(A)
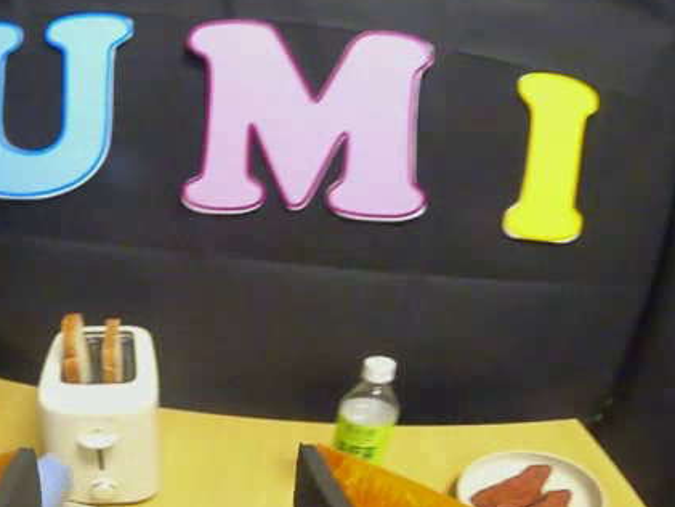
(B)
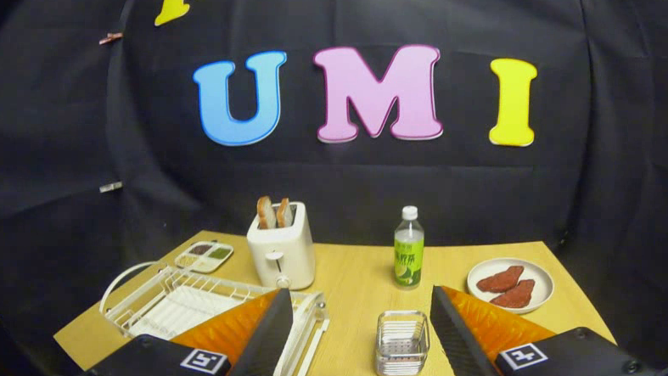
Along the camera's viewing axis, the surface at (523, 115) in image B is 26 inches out.
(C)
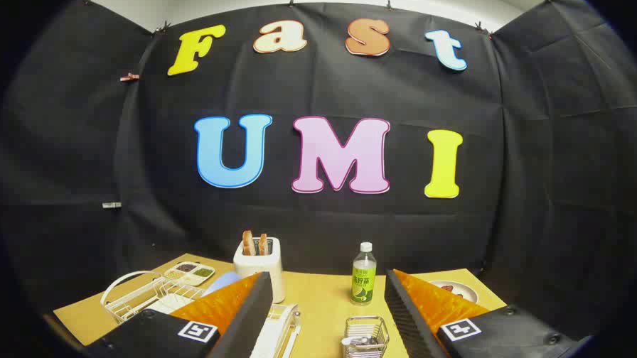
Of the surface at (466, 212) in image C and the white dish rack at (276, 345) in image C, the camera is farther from the surface at (466, 212) in image C.
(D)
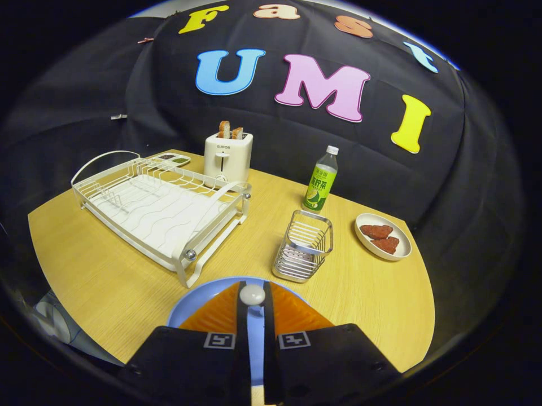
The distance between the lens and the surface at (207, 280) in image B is 20 inches.
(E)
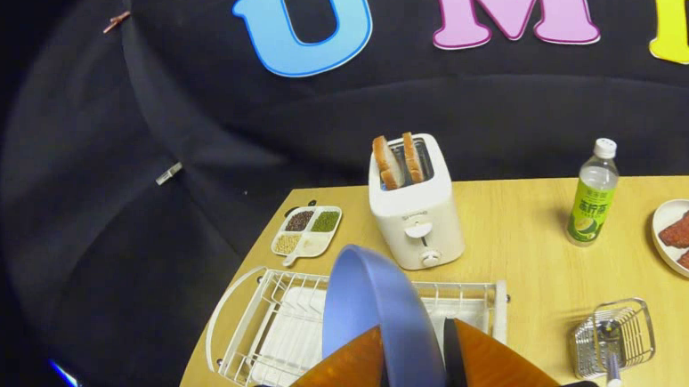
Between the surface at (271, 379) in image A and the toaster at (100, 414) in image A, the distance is 15 inches.
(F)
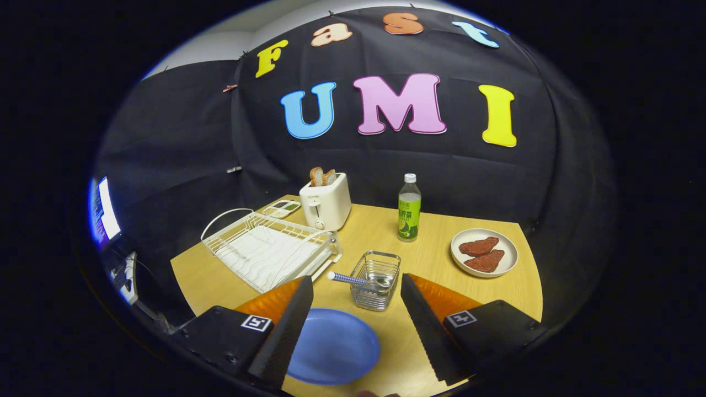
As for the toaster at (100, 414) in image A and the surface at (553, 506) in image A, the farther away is the surface at (553, 506) in image A.
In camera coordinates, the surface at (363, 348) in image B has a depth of 16 inches.
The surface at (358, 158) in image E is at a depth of 28 inches.
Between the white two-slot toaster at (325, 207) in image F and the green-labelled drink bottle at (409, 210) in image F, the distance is 10 inches.
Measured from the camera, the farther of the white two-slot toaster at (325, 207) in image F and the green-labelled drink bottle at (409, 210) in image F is the white two-slot toaster.
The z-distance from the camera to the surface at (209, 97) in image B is 31 inches.
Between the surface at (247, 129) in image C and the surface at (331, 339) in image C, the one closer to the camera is the surface at (331, 339) in image C.
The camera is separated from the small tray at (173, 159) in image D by 25 inches.
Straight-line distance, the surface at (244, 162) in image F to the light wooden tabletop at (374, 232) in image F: 39 inches.
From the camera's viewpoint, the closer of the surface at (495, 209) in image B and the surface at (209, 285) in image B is the surface at (209, 285) in image B.
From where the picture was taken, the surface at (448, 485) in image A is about 24 inches away.
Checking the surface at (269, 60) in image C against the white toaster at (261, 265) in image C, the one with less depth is the white toaster at (261, 265) in image C.
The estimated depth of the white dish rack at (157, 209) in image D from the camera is 15 inches.
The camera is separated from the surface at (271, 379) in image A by 31 inches.
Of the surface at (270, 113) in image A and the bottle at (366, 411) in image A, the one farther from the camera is the surface at (270, 113) in image A.
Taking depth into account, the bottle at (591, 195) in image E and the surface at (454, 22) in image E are 17 inches apart.
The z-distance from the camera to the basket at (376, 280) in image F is 14 inches.
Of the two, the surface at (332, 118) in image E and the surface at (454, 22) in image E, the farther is the surface at (332, 118) in image E.
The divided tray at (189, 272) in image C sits 25 inches from the camera.
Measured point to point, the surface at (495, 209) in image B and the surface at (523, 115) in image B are 14 inches apart.
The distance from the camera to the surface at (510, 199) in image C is 30 inches.
